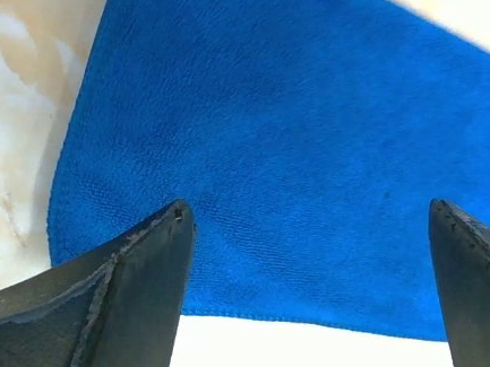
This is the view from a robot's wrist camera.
<question>Along the gripper's forward direction, how far do the fingertips have left to the blue towel at (283, 104) (cm)?</question>
<answer>approx. 6.3 cm</answer>
<question>how far is the blue towel at (283, 104) off the gripper centerline, left or right (cm)?</question>
<answer>left 1.1 cm</answer>
